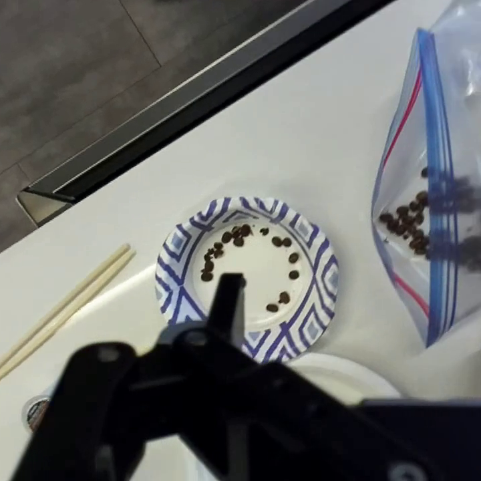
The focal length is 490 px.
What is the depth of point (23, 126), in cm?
128.9
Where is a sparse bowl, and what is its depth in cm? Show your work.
Pixel: (265, 267)
Edge pixels: (167, 237), (334, 307)
Span in pixels = sqrt((334 - 167)**2 + (307 - 237)**2) = 181 px
True span ~ 14.5 cm
Distance = focal length * true span / span in pixels = 490 * 14.5 / 181 = 39.3 cm
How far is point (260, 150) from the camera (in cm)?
40.4
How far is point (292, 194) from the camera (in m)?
0.414
